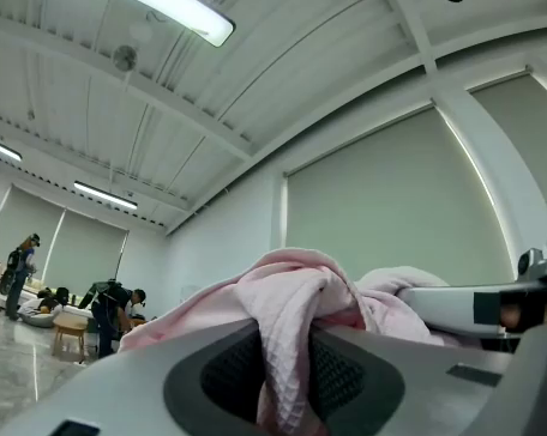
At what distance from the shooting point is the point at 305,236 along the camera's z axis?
1.545m

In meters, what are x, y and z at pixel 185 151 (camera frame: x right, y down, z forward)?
(-1.171, -0.897, 2.245)

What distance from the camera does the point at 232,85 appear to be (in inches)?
58.24

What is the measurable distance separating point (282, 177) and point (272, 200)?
367 millimetres

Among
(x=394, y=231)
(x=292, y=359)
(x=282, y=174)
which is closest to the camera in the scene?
(x=292, y=359)

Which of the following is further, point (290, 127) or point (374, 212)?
point (290, 127)

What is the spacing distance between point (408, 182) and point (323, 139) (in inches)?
33.70

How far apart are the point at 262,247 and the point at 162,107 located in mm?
1639

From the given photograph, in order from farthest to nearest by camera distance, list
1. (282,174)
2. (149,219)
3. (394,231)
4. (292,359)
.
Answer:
(149,219), (282,174), (394,231), (292,359)

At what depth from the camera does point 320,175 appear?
1681mm

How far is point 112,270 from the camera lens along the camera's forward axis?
11.748 ft

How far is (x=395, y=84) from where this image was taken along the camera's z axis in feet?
3.822

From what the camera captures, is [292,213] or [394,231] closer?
[394,231]

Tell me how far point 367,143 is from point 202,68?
1590 millimetres

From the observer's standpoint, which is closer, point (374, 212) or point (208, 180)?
point (374, 212)

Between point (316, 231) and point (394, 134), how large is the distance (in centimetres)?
103.5

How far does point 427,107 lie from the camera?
1.060 m

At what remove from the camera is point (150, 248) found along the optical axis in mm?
4212

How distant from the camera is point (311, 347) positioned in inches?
3.20

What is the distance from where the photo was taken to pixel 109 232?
12.436ft

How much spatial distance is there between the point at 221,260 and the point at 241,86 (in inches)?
74.04

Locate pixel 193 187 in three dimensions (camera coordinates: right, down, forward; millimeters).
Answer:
(-1366, -535, 2983)

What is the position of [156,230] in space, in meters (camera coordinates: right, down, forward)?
(-3.172, 0.308, 4.466)
